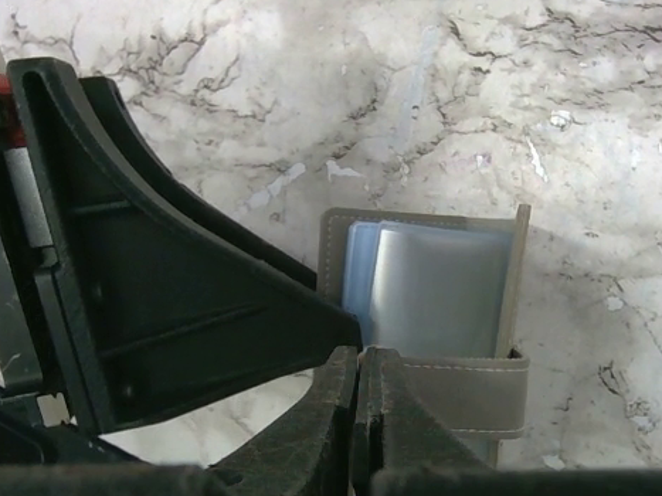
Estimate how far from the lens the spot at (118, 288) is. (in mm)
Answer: 178 millimeters
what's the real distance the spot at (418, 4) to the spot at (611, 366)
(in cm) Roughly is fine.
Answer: 17 centimeters
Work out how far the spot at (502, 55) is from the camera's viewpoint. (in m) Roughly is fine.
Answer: 0.24 meters
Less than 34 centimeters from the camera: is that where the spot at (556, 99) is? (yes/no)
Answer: Yes
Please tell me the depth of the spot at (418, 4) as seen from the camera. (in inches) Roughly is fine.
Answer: 10 inches
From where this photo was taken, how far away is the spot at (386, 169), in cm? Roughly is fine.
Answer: 27 centimeters
